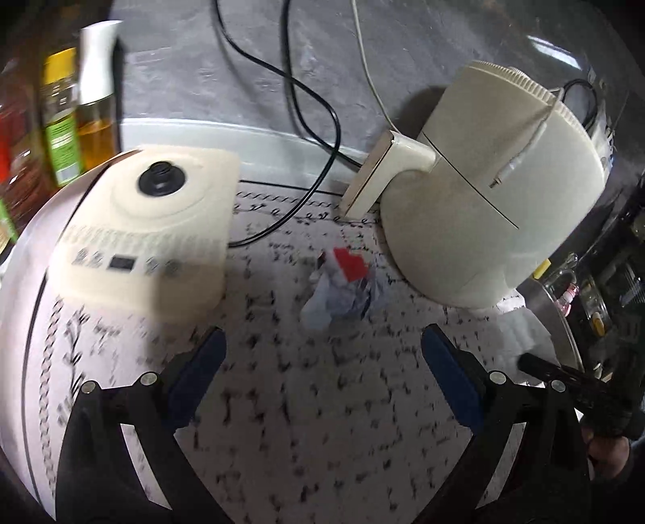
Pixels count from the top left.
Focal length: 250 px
### Do you have the flat cream appliance in sight?
yes

### Estimate how far from the lens pixel (261,318) is. A rough figure will do. Use a full sentence.
The camera sees pixel (261,318) at a depth of 191 millimetres.

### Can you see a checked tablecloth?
no

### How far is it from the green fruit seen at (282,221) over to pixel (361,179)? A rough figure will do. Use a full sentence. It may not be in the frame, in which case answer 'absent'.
absent

